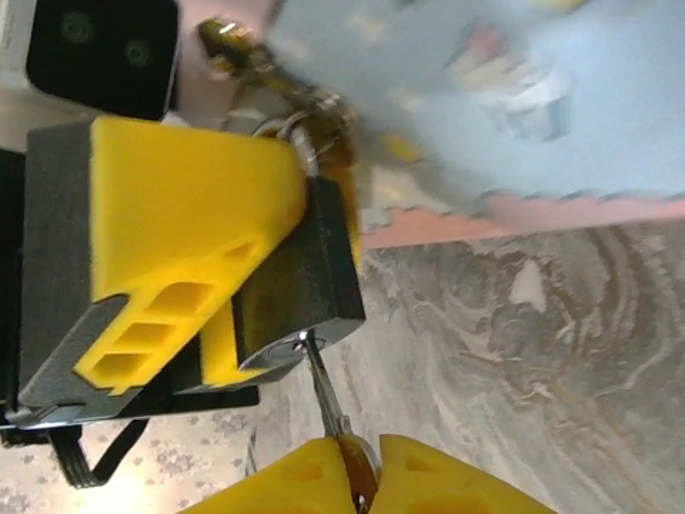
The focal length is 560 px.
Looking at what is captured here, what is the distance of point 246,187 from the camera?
3.87 inches

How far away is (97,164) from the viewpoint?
97mm

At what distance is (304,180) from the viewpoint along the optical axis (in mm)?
102

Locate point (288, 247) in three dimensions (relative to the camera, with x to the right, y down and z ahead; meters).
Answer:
(-0.010, -0.002, 0.104)

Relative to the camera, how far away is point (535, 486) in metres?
0.184

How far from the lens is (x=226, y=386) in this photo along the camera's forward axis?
0.495 ft

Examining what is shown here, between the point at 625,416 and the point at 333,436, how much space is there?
0.332 feet

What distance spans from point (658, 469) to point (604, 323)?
42mm

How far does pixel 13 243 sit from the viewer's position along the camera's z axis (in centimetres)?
13.6

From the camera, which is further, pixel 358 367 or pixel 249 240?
pixel 358 367

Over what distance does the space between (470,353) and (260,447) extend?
1.711 feet

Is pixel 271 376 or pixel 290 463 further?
pixel 271 376

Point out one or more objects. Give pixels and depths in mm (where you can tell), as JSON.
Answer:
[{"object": "padlock", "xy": [308, 281], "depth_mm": 100}, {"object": "key", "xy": [323, 381]}, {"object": "tin", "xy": [537, 62]}]

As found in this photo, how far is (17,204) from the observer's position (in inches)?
5.39

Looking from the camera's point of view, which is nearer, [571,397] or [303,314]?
[303,314]

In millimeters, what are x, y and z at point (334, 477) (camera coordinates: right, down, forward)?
(-1, 31, 77)

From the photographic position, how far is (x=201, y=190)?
0.097m

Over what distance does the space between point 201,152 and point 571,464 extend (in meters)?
0.145
